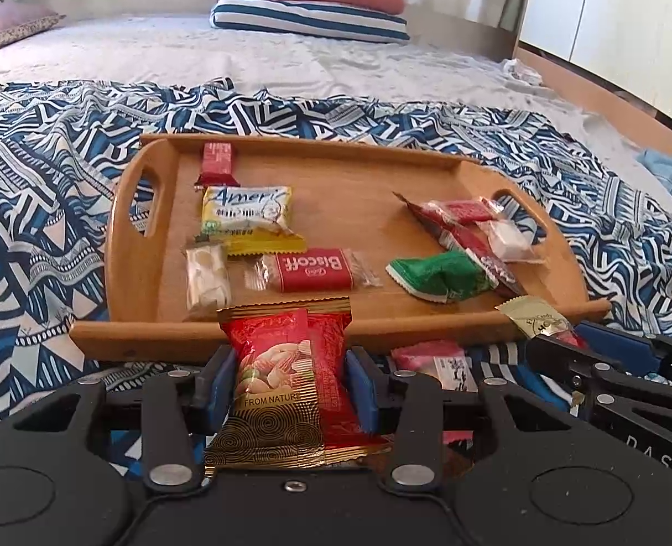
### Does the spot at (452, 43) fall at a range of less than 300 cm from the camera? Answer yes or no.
yes

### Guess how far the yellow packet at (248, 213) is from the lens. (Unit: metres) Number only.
0.288

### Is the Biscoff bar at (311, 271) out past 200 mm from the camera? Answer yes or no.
yes

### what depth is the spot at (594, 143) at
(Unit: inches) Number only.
30.6

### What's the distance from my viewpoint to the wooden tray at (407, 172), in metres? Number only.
0.430

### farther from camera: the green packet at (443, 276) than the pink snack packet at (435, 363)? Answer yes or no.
yes

